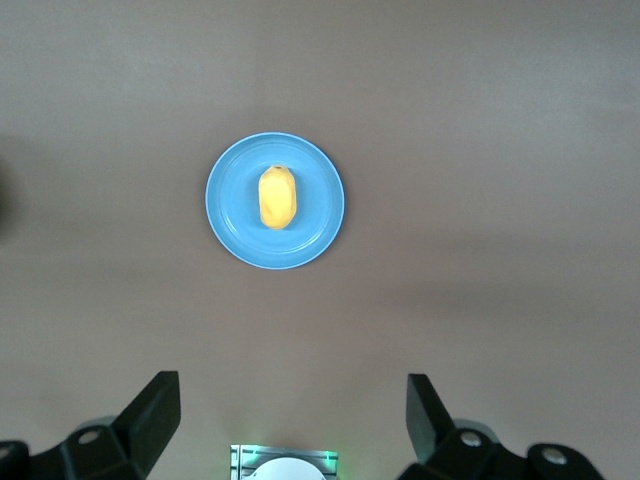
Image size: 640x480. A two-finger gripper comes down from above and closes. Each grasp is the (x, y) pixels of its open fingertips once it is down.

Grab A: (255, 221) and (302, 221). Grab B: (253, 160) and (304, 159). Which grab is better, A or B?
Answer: A

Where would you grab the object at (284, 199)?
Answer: [[254, 196], [304, 197]]

